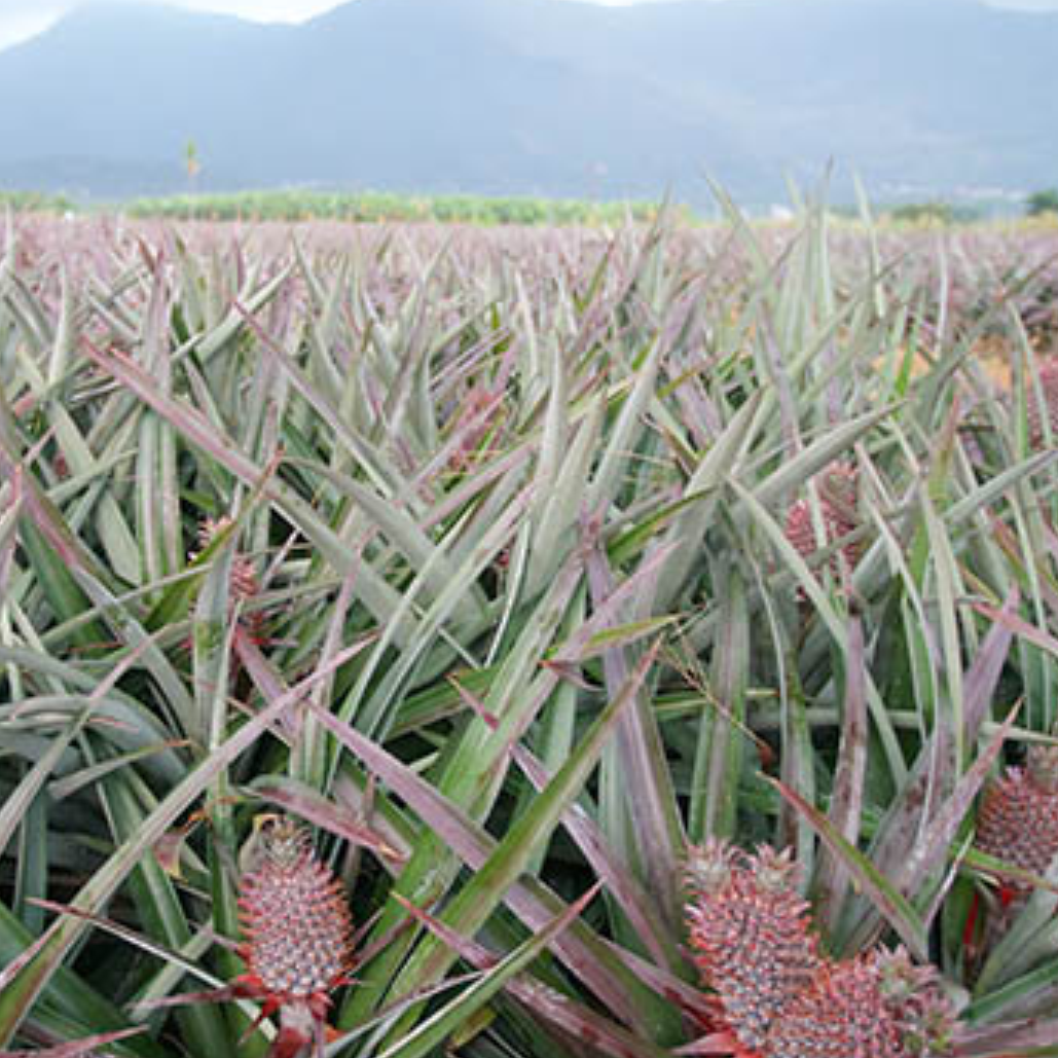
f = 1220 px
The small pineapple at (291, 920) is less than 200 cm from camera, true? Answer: Yes
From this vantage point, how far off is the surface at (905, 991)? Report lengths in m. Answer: 0.721 m
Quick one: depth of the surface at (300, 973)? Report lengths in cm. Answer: 81.9 cm
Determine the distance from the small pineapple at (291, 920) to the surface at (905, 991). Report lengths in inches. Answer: 15.0 in
